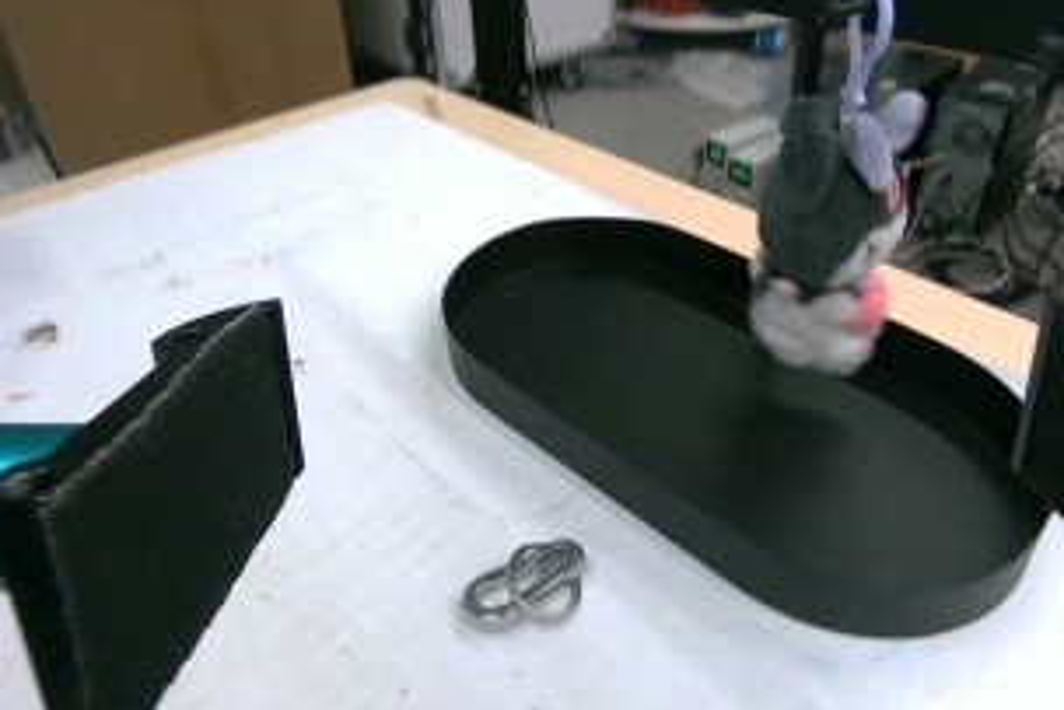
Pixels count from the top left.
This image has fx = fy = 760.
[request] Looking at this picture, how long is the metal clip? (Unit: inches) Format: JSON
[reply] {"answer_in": 1.7}
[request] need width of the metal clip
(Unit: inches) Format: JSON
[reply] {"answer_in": 1.0}
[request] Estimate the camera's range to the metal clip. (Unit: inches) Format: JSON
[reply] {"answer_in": 11.2}
